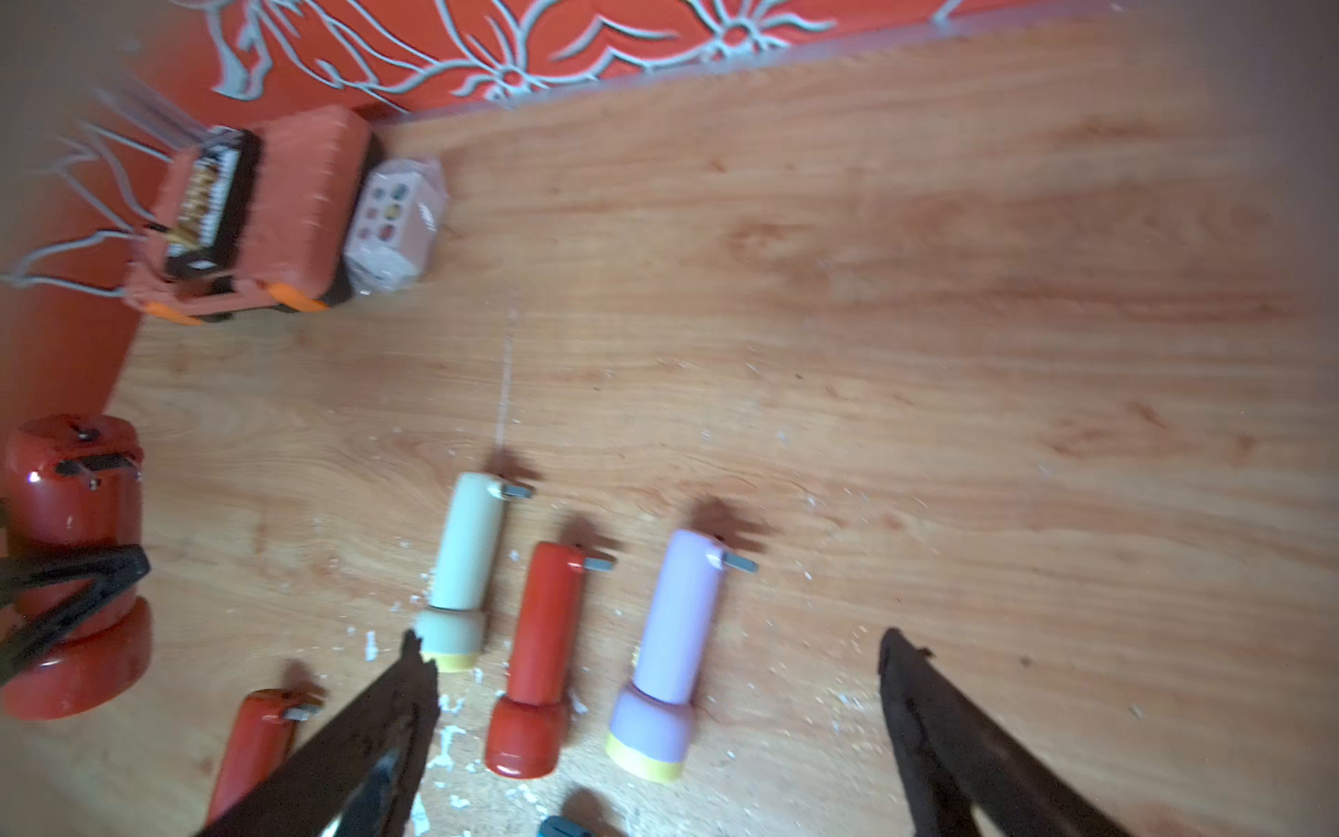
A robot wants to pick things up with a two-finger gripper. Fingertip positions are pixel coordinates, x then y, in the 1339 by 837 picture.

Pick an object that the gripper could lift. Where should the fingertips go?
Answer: [[640, 615], [723, 665]]

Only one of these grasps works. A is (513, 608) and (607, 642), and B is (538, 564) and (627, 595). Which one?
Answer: A

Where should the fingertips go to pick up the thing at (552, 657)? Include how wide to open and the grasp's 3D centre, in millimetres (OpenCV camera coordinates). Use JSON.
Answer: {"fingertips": [[509, 638], [598, 673]], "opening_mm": 70, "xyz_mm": [-69, 153, 313]}

